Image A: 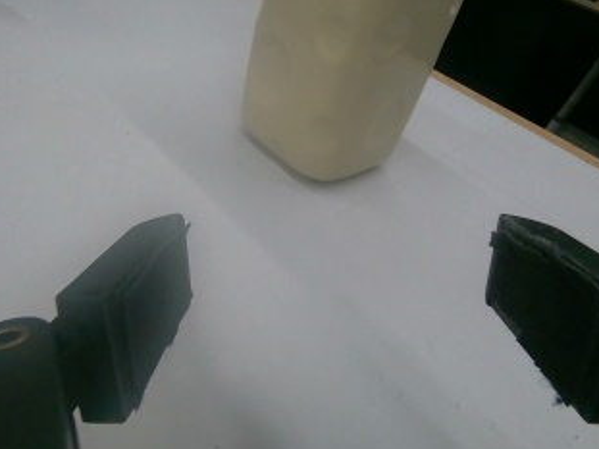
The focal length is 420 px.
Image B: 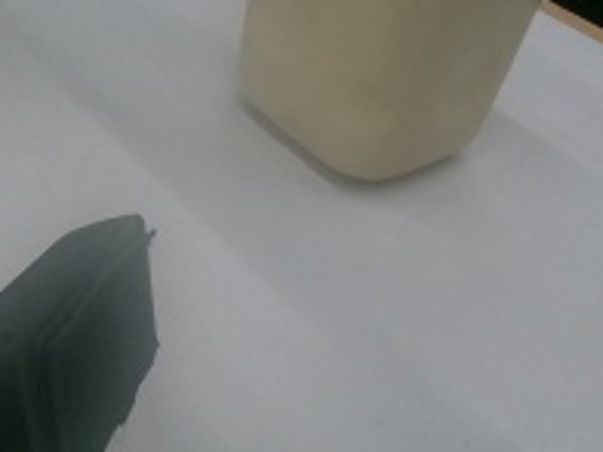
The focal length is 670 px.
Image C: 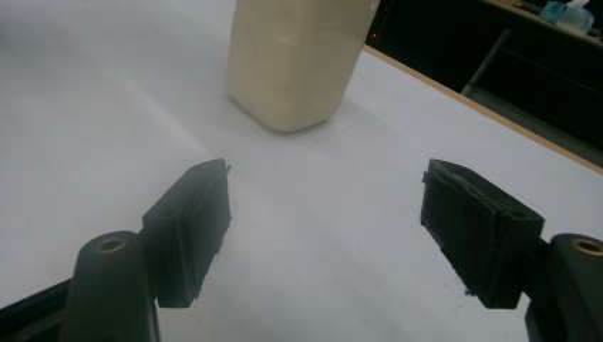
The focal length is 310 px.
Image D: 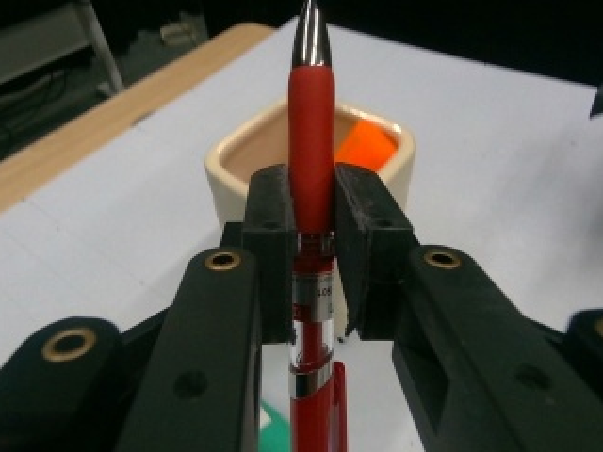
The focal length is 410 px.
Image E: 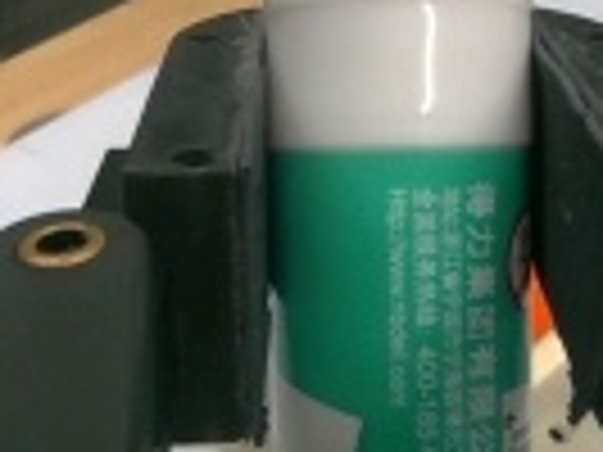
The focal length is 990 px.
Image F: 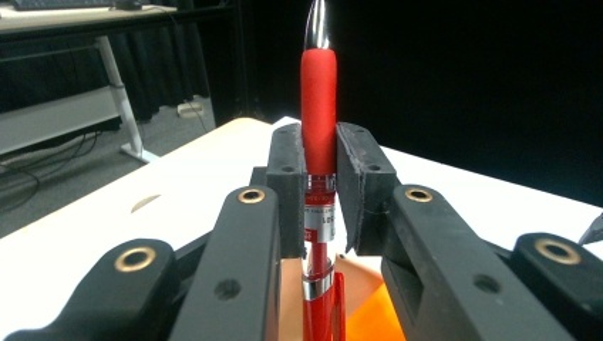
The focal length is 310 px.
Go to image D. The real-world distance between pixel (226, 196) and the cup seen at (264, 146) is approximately 5.1 centimetres.
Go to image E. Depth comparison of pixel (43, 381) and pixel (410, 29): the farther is pixel (410, 29).
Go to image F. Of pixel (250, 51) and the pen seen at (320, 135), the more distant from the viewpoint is pixel (250, 51).
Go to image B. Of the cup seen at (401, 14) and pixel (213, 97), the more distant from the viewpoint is pixel (213, 97).
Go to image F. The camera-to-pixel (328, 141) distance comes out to 11.3 centimetres.
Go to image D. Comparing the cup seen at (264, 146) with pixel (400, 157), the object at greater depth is the cup seen at (264, 146).
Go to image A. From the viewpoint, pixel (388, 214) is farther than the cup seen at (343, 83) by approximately 4.3 centimetres.
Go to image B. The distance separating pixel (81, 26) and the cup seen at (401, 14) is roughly 15.6 centimetres.
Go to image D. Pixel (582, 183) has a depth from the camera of 32.4 centimetres.
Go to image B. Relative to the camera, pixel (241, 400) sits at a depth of 16.4 centimetres.
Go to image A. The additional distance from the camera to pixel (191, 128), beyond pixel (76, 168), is 5.3 centimetres.
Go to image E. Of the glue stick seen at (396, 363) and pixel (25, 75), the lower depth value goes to the glue stick seen at (396, 363).
